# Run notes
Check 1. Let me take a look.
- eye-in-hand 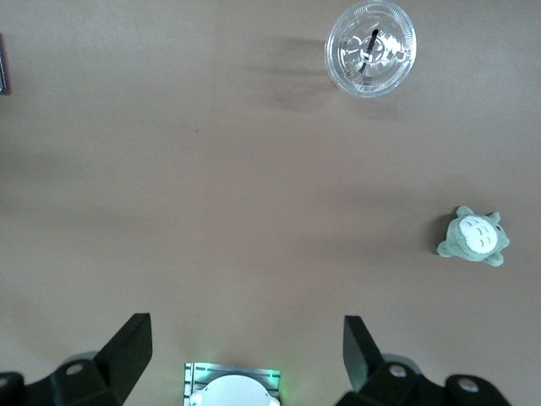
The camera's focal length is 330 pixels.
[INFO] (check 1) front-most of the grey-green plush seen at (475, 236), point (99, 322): The grey-green plush seen at (475, 236).
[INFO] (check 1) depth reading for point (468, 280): 0.607 meters.
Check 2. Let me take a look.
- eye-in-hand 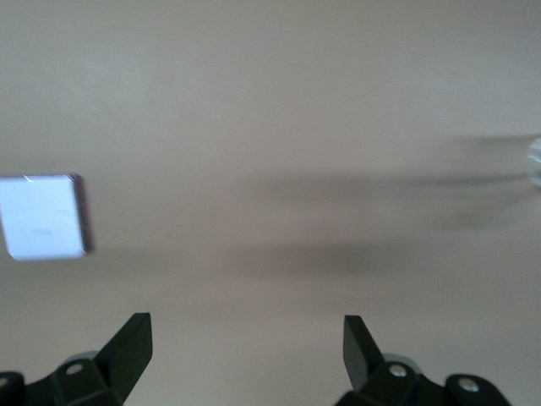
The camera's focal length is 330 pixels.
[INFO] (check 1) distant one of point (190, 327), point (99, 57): Point (190, 327).
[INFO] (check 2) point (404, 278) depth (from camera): 0.376 meters.
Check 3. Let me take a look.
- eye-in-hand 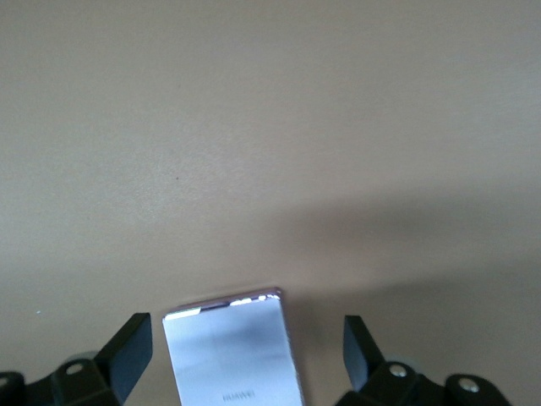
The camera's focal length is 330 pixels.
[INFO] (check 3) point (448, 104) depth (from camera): 0.199 meters.
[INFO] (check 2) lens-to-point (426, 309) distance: 0.386 meters.
